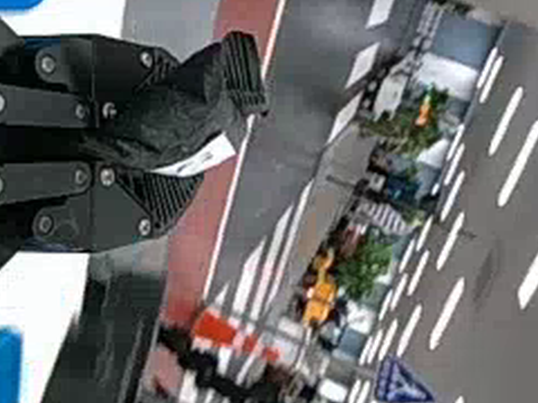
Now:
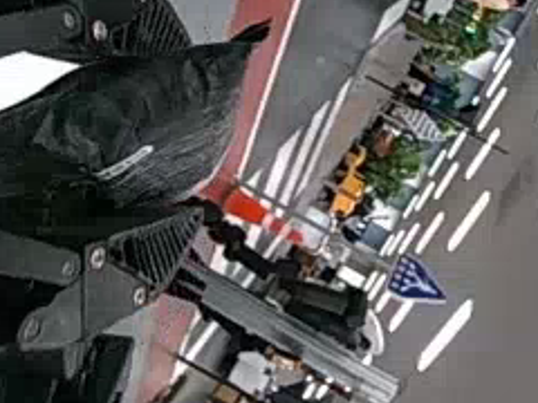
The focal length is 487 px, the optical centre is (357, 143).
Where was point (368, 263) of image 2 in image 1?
[349, 372]
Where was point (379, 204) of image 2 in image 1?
[354, 306]
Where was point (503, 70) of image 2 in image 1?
[457, 156]
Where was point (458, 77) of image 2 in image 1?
[416, 167]
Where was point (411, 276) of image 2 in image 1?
[396, 380]
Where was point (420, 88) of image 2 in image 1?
[380, 182]
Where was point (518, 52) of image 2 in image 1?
[469, 138]
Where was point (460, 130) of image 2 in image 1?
[425, 220]
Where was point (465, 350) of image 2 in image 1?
out of view
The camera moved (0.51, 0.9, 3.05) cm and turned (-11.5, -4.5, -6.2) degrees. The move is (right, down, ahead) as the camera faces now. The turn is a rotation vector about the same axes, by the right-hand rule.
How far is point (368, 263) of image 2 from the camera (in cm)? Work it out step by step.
Match in image 1: (349, 372)
Lens distortion: small
With the camera's turn undone = (349, 372) rotated by (11.5, 4.5, 6.2) degrees = (369, 262)
Parallax in x = 369 − 368 = 1 px, too small to triangulate
Depth by eye ≈ 768.8 cm
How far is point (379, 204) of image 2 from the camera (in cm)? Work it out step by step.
Match in image 1: (354, 306)
Lens distortion: small
With the camera's turn undone = (354, 306) rotated by (11.5, 4.5, 6.2) degrees = (380, 204)
Parallax in x = 380 − 379 = 1 px, too small to triangulate
Depth by eye ≈ 843.6 cm
